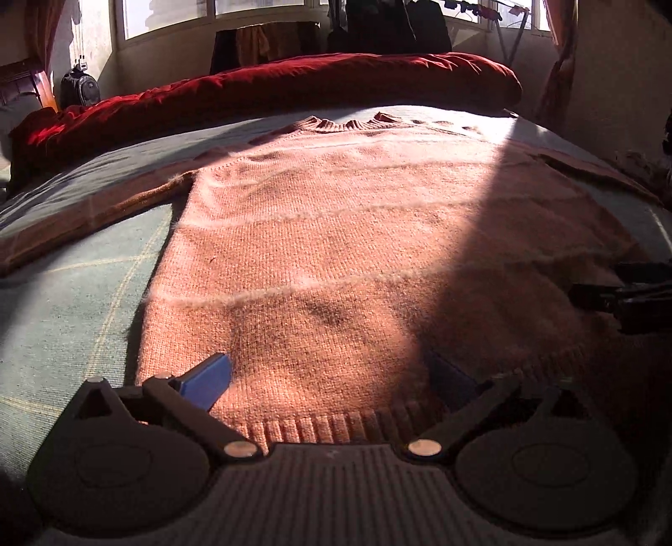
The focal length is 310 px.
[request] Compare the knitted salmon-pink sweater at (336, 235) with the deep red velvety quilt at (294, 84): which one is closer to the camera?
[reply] The nearer to the camera, of the knitted salmon-pink sweater at (336, 235) and the deep red velvety quilt at (294, 84), is the knitted salmon-pink sweater.
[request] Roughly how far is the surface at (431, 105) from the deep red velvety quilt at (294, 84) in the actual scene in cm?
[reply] The distance of the surface at (431, 105) from the deep red velvety quilt at (294, 84) is about 39.8 cm.
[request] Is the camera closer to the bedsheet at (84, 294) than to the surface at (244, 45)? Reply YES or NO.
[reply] YES
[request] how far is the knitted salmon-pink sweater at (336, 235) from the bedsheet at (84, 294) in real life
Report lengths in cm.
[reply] The actual distance between the bedsheet at (84, 294) and the knitted salmon-pink sweater at (336, 235) is close to 20.5 cm.
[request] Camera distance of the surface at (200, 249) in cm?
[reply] The estimated depth of the surface at (200, 249) from the camera is 21.4 cm.
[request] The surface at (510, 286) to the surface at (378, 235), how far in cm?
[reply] In the real scene, the surface at (510, 286) and the surface at (378, 235) are separated by 10.0 cm, point to point.
